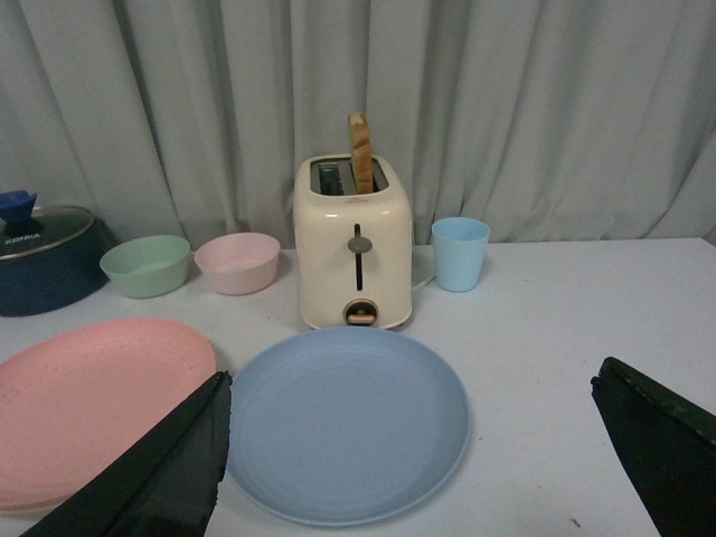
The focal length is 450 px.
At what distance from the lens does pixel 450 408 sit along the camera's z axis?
41.2 centimetres

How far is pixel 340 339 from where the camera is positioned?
0.49 meters

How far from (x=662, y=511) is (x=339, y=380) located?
394mm

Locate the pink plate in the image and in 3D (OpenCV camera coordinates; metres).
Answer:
[90,397], at (-0.271, 0.125, 0.446)

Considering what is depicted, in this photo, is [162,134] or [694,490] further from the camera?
[162,134]

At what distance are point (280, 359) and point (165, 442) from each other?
400mm

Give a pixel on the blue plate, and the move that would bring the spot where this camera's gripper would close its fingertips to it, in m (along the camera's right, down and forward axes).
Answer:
(346, 418), offset (-0.019, 0.114, 0.317)

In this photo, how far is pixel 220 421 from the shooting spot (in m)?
0.10

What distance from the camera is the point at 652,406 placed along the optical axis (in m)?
0.08

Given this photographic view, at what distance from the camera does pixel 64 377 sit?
18.50 inches

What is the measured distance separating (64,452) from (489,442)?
1.236 feet

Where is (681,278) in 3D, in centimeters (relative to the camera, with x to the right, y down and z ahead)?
(46.8, 0.6, 63.8)

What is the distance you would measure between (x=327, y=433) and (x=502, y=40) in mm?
504

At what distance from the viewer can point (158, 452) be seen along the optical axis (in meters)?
0.08

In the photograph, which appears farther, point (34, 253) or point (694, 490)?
point (34, 253)

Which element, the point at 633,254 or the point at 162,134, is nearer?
the point at 162,134

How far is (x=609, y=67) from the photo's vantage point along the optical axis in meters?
0.58

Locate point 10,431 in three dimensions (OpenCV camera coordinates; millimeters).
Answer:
(-322, 146, 408)

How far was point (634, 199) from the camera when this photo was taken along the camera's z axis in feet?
2.28
